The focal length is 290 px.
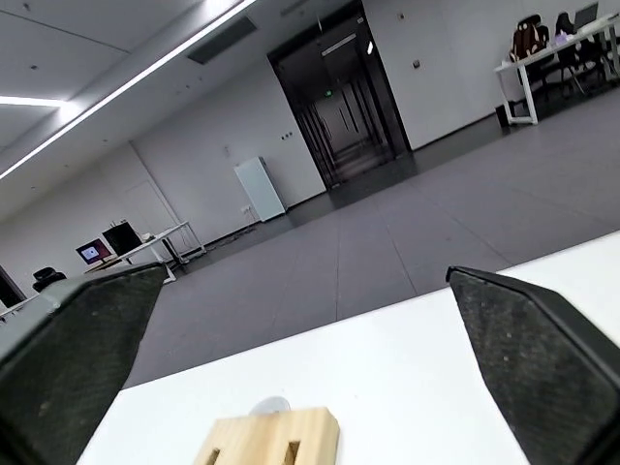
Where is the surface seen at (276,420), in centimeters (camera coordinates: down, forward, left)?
(16.9, 29.4, 3.2)

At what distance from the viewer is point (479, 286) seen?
8.0 centimetres

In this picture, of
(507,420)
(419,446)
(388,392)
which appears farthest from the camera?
(388,392)

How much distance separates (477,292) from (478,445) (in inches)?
7.82

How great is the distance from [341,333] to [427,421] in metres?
0.166

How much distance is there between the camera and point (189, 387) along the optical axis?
445mm

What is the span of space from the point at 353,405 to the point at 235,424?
0.416ft

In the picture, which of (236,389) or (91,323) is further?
(236,389)

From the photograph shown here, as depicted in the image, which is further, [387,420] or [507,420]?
[387,420]

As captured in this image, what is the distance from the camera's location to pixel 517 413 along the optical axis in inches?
2.63

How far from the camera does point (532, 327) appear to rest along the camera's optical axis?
0.061 meters

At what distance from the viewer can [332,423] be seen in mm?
274

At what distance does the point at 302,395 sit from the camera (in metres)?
0.331

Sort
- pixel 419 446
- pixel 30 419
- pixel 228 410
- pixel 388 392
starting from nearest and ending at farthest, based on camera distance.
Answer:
pixel 30 419
pixel 419 446
pixel 388 392
pixel 228 410

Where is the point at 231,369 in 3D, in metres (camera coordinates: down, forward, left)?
(0.176, 0.437, 0.115)

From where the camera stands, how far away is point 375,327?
37.7cm

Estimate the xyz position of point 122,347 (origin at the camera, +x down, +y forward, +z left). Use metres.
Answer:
(0.024, 0.073, 0.046)

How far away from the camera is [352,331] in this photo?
1.286ft

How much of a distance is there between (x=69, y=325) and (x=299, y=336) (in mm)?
395

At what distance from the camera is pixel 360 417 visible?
0.902ft

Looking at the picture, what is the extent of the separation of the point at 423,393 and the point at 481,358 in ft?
0.724

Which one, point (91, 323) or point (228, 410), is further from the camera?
point (228, 410)

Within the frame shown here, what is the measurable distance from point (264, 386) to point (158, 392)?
0.212m
